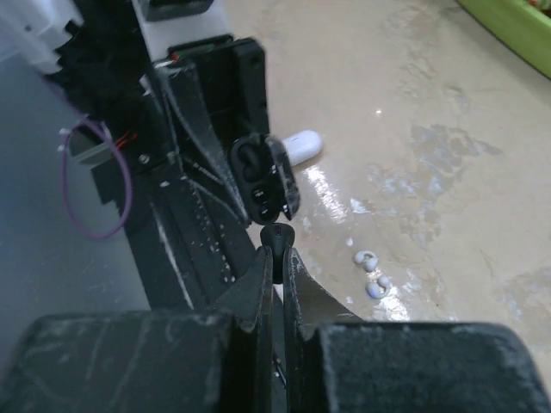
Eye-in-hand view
What's the range from the camera to point column 149, row 187?
1. 2.222 metres 2. 0.477 metres 3. 0.796 metres 4. 1.330 metres
Answer:
2.
What's the range from the camera to point column 316, row 129?
1. 0.980 metres 2. 0.477 metres
Answer:
2.
What's the range from the camera to point column 352, row 298?
1. 0.820 metres 2. 0.194 metres 3. 0.094 metres 4. 0.399 metres
Answer:
4.
What's the range from the camera to point column 126, row 335?
1. 0.021 metres 2. 0.033 metres 3. 0.013 metres 4. 0.051 metres
Answer:
2.
What's the range from the camera to point column 126, row 281?
1. 0.436 metres 2. 0.292 metres
Answer:
1.
What's the range from the camera to point column 244, row 175?
1. 0.094 metres 2. 0.150 metres 3. 0.380 metres 4. 0.238 metres
Answer:
4.
Compute the depth of point column 212, row 165 in camera coordinates.
1. 0.088 metres 2. 0.145 metres 3. 0.238 metres
Answer:
3.
What's the as-the-crow-flies distance from point column 244, row 175 to point column 352, row 298?
1. 0.119 metres 2. 0.233 metres
Answer:
2.
